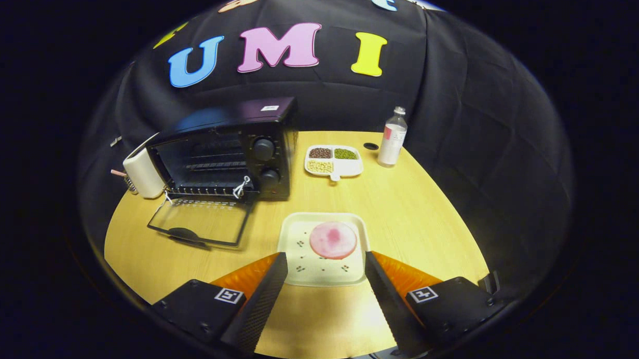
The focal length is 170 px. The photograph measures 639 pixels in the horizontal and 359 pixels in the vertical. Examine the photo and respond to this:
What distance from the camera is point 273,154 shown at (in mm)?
268

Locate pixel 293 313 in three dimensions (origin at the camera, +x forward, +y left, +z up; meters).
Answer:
(0.163, 0.039, -0.213)

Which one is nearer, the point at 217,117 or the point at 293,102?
the point at 217,117

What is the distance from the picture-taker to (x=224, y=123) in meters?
0.23

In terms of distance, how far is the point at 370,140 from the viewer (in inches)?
24.02

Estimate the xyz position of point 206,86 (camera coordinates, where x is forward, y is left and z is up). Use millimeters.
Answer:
(520, 507, 486)

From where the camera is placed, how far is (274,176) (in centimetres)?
29.4

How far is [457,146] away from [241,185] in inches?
37.14

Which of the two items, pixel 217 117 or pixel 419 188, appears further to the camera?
pixel 419 188

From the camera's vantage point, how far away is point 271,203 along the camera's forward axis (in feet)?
1.14

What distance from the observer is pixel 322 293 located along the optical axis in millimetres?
192

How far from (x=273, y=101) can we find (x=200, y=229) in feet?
1.16

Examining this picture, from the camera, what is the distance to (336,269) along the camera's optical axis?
22.5cm

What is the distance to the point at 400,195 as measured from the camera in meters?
0.36

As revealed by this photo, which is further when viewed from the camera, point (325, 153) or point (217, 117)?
point (325, 153)

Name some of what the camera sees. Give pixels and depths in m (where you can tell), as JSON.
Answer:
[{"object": "round wooden table", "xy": [415, 211], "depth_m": 0.317}, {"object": "black toaster oven", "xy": [224, 151]}, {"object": "clear bottle", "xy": [393, 139]}, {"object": "cream square plate", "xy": [324, 275], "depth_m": 0.217}, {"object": "white divided dish", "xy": [333, 161], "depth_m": 0.455}]

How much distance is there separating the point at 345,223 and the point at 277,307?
207mm

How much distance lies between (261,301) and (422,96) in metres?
1.09
